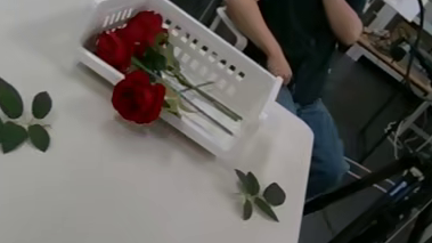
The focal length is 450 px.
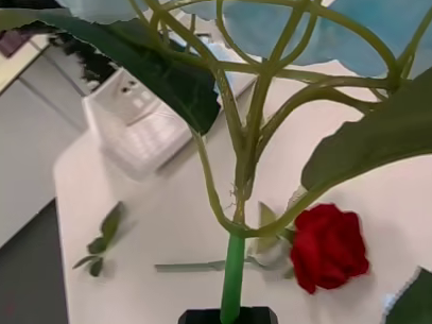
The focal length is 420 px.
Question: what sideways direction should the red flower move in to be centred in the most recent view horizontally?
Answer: left

